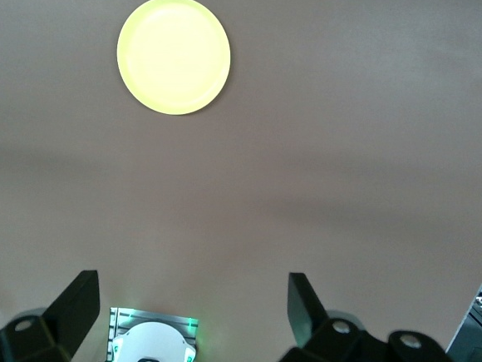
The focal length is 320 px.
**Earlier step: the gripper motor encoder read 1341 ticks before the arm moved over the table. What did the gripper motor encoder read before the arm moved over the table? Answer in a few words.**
1341 ticks

**Say whether the arm needs to shift left or right to align with the yellow plate @ 174,55.**
I'm going with left.

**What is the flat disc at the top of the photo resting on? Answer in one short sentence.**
It is resting on a plain greyish-brown surface.

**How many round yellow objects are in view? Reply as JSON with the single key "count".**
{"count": 1}

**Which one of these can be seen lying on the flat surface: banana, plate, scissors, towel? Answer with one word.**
Plate

